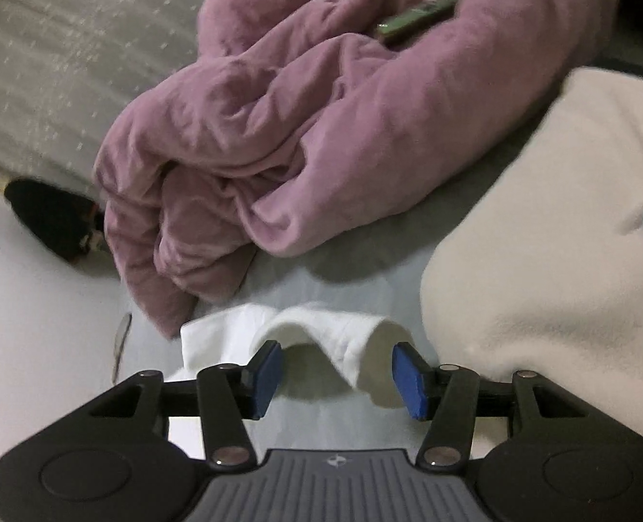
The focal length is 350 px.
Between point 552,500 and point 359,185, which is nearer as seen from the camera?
point 552,500

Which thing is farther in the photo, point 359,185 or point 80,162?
point 80,162

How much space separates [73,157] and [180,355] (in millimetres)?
2220

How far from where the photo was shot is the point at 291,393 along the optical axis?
0.28m

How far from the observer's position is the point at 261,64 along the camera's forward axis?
28.2 centimetres

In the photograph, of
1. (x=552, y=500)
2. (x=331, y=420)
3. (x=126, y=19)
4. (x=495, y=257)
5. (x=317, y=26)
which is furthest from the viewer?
(x=126, y=19)

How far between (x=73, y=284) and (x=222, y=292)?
2190 mm

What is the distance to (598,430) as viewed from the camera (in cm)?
4.9

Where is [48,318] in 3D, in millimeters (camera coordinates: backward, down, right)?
(-1606, 325, -1580)

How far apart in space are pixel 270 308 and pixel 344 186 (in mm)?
155

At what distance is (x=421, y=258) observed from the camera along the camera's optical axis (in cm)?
23.2

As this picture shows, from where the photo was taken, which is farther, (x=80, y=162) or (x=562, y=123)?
(x=80, y=162)

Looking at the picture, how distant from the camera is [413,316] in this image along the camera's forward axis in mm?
218

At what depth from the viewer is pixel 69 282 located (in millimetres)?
1956

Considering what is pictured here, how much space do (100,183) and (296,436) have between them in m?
0.29

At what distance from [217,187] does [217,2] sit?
0.34m

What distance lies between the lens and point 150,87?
1936mm

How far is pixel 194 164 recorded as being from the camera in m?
0.27

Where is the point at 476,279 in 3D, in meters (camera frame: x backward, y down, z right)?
(-0.129, 0.007, 0.060)

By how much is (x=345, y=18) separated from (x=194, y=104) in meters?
0.20

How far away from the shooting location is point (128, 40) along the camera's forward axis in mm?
1713

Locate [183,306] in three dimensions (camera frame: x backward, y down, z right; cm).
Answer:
(-52.5, 7.1, -21.5)

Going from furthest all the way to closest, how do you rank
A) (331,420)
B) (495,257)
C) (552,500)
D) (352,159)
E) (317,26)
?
(317,26), (331,420), (352,159), (495,257), (552,500)
